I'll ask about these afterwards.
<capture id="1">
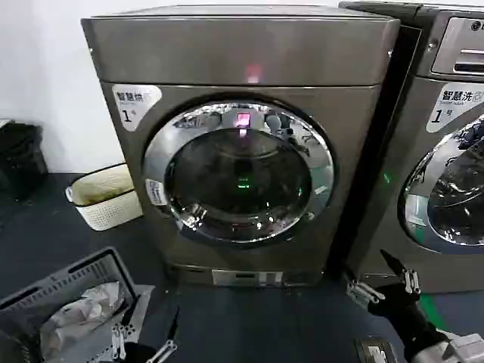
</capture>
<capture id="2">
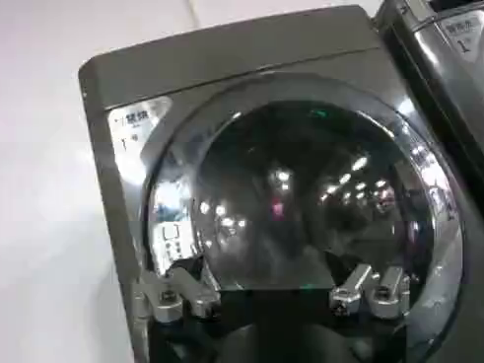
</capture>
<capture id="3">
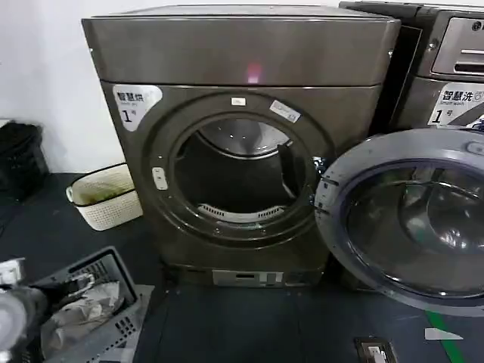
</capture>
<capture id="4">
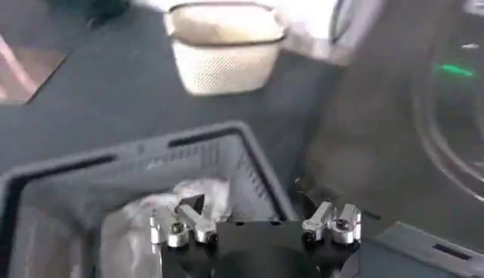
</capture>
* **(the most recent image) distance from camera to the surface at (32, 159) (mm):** 709
